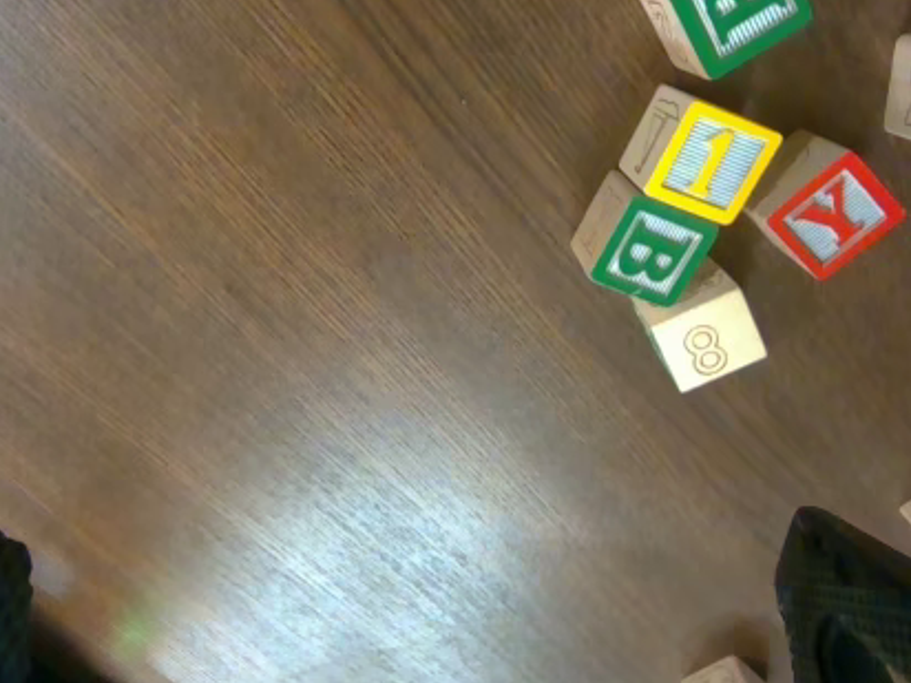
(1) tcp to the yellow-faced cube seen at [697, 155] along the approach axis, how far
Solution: 13.7 cm.
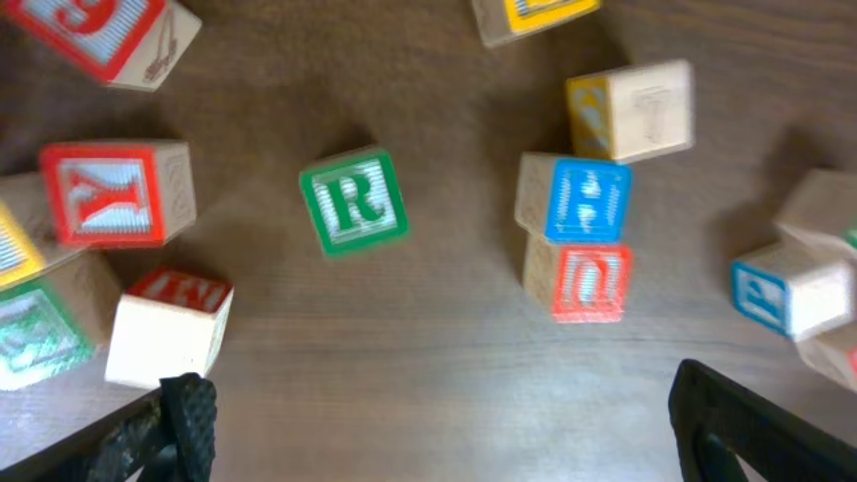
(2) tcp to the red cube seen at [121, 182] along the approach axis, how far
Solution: 5.4 cm.
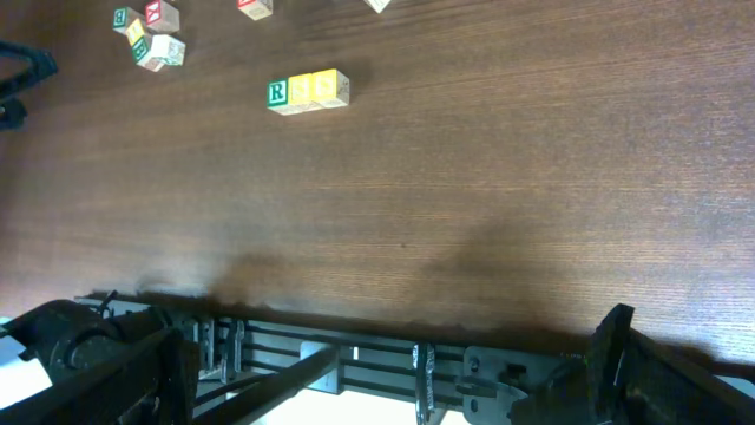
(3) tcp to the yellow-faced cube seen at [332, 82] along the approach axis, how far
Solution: 35.0 cm.
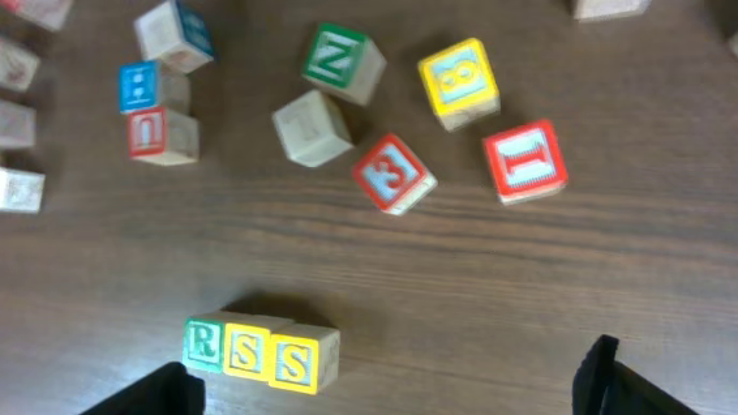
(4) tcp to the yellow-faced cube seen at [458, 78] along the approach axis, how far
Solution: 14.8 cm.
